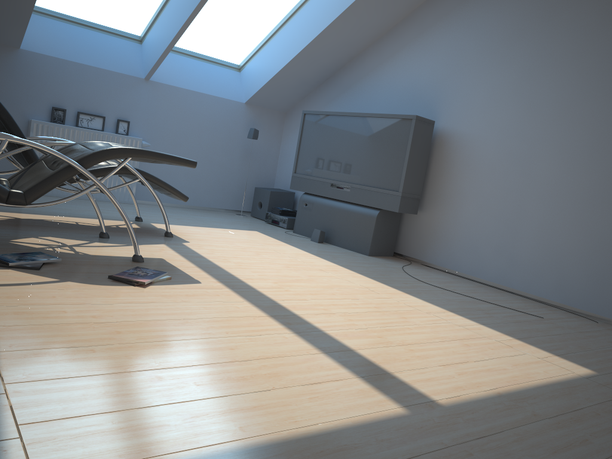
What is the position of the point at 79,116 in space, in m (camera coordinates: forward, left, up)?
(5.94, 2.54, 1.26)

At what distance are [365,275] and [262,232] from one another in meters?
1.83

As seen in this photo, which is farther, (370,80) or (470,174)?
(370,80)

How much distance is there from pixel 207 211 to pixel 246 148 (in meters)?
1.06

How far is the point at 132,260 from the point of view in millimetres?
3391

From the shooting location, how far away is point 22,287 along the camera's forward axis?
8.11ft

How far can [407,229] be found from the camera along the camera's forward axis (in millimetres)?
5612

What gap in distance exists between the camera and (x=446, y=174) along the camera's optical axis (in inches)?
207

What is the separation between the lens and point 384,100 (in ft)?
19.7

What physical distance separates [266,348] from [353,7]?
4466 millimetres

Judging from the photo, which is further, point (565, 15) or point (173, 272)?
point (565, 15)

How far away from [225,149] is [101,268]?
4261mm

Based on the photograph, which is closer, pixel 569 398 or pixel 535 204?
pixel 569 398

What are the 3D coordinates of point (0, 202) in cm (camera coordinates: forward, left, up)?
(294, 170, 15)

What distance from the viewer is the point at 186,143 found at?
6793 millimetres

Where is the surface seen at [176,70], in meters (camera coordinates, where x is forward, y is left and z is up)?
(6.67, 1.63, 2.00)

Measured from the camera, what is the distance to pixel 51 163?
3459mm

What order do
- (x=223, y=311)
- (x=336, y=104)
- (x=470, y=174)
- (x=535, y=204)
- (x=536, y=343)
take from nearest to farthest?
1. (x=223, y=311)
2. (x=536, y=343)
3. (x=535, y=204)
4. (x=470, y=174)
5. (x=336, y=104)

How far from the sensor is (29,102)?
567 centimetres

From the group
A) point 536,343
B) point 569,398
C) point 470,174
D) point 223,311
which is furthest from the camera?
point 470,174

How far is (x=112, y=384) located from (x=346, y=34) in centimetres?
524

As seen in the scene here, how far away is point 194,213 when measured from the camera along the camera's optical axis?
658 cm

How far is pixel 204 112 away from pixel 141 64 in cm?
94
